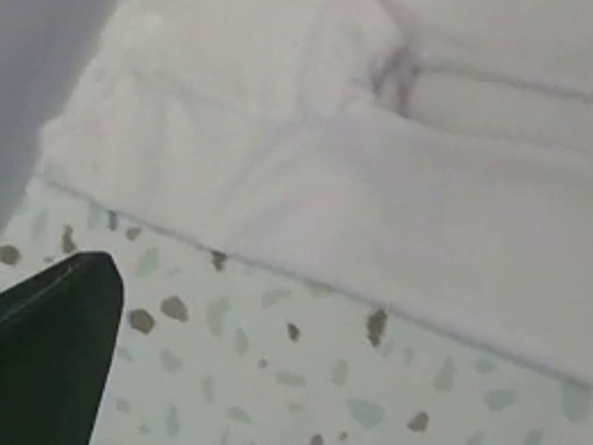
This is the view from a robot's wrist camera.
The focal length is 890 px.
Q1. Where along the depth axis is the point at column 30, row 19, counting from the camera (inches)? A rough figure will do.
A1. I'd say 24 in.

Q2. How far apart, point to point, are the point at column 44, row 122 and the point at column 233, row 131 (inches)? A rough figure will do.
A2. I get 6 in.

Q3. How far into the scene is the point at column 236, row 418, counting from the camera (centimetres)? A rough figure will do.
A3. The point at column 236, row 418 sits about 48 cm away.

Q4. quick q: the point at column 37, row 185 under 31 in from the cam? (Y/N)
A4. Y.

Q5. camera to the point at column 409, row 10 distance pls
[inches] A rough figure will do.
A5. Around 20 in.

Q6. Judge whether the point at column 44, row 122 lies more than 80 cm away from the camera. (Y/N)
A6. N.

